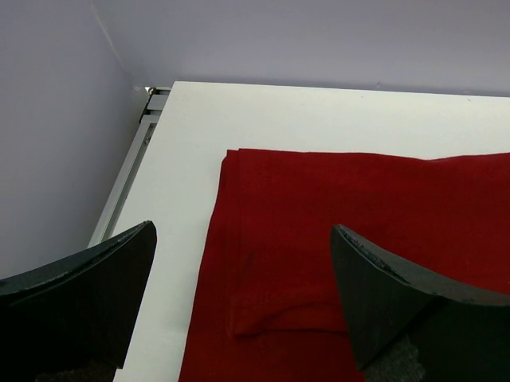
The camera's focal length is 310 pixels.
From the fingertips, the distance to the maroon cloth near (438,212) comes to 15.6 cm.
